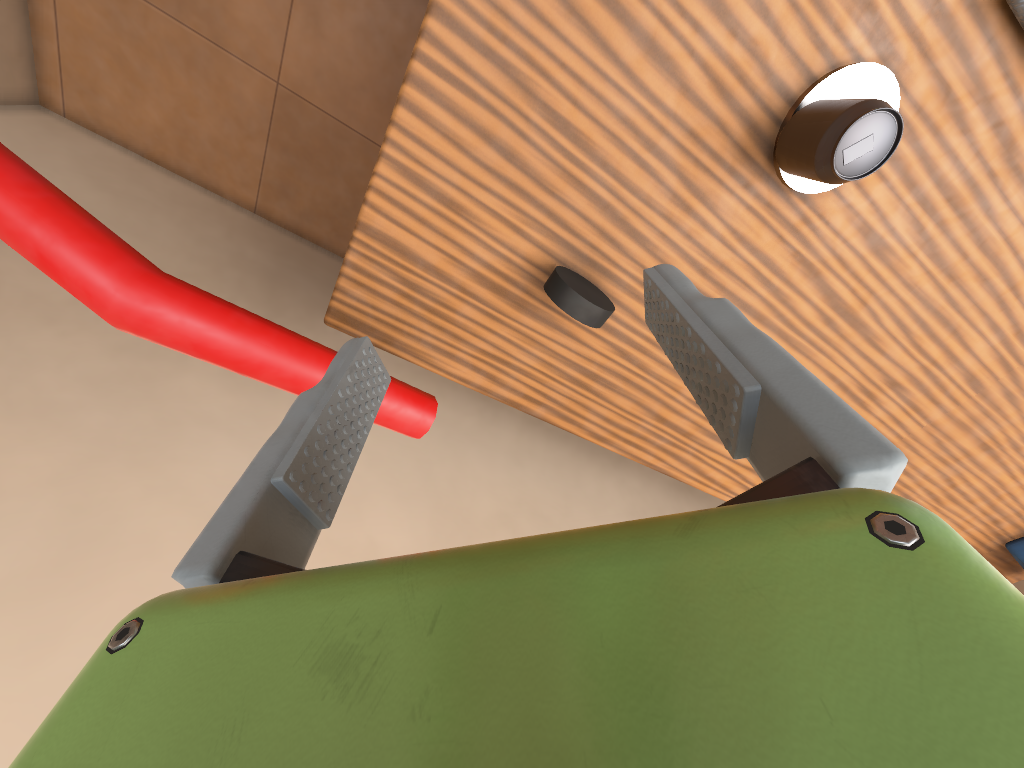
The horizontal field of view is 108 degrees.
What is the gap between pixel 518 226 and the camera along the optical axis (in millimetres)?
458

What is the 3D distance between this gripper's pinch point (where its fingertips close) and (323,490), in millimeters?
82

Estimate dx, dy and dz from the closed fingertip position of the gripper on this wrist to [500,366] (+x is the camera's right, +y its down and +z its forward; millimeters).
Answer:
(-15, -6, 437)

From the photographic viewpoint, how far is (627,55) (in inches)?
14.37

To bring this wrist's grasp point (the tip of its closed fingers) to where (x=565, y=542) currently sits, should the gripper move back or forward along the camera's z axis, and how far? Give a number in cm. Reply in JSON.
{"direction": "back", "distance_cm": 9.8}

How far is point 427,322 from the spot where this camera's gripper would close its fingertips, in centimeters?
41.2

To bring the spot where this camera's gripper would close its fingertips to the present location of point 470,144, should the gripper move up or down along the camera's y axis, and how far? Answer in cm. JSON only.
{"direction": "up", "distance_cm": 23.8}

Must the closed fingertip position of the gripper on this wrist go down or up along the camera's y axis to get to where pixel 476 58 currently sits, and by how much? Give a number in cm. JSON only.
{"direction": "up", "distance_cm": 29.5}

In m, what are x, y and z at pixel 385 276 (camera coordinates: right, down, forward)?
(-0.166, -0.141, 0.492)

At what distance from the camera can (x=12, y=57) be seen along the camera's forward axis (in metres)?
0.853

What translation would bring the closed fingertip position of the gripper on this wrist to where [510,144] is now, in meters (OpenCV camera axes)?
(0.001, -0.239, 0.262)

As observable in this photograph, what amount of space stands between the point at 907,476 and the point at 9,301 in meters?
1.624

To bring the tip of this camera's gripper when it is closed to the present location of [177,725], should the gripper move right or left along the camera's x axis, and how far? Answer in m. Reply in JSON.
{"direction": "left", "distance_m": 0.034}

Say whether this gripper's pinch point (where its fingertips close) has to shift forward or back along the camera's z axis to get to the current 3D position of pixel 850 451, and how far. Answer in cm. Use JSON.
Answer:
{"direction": "back", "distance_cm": 8.6}

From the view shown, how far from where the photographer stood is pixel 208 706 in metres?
0.041

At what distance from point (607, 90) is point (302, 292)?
0.864 meters

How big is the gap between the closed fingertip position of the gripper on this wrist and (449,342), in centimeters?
42.1

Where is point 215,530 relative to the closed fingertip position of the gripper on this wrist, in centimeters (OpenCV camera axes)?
(-6.1, 5.2, -6.5)

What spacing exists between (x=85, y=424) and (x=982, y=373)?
1.358m

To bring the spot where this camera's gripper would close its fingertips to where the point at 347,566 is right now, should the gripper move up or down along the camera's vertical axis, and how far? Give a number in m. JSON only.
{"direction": "down", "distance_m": 0.047}
